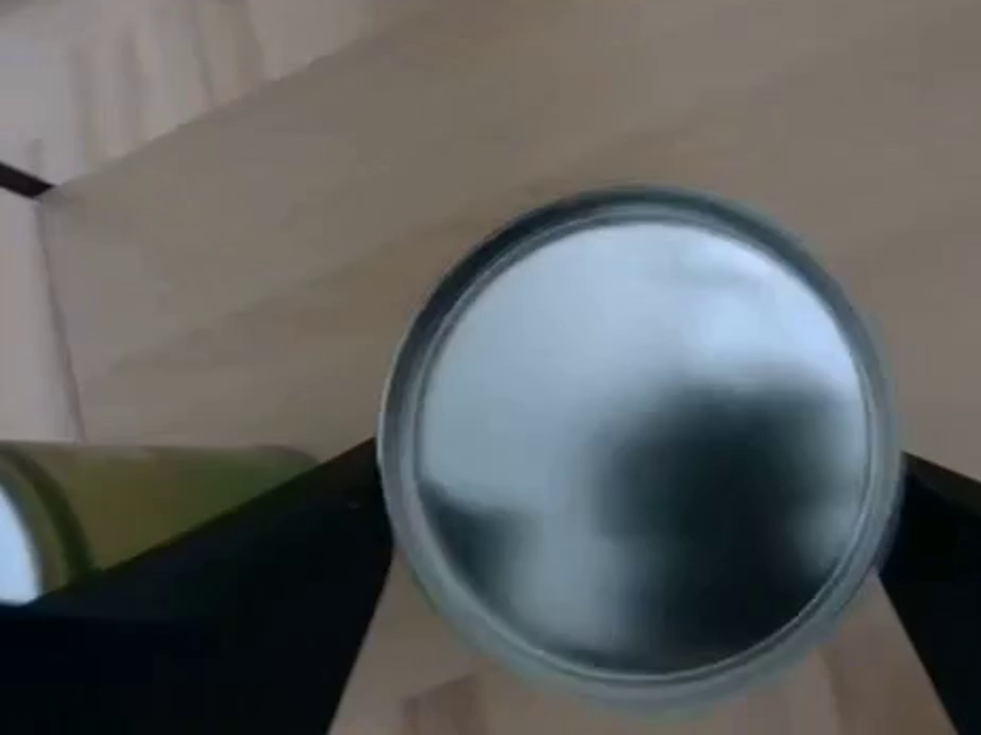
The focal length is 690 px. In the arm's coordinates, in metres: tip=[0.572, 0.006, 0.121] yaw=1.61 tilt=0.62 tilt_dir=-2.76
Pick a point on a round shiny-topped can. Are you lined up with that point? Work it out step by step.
Round shiny-topped can: at (642, 445)
Spot straight below the gripper: (645, 479)
Error right in the picture ≈ 0.003 m
Error up in the picture ≈ 0.003 m
Picture right, in the arm's axes = (cos(yaw), sin(yaw)) = (cos(1.61), sin(1.61)) = (-0.039, 0.999)
Picture up, in the arm's axes = (-sin(yaw), cos(yaw)) = (-0.999, -0.039)
Move = error right * picture right + error up * picture up = 0.003 * (-0.039, 0.999) + 0.003 * (-0.999, -0.039) = (-0.003, 0.003) m
New position = tip + move = (0.572, 0.006) + (-0.003, 0.003) = (0.569, 0.009) m
Distance to move = sqrt((-0.003)^2 + 0.003^2) = 0.004 m
Lined up (within 0.02 m)? 0.004 < 0.02, so yes
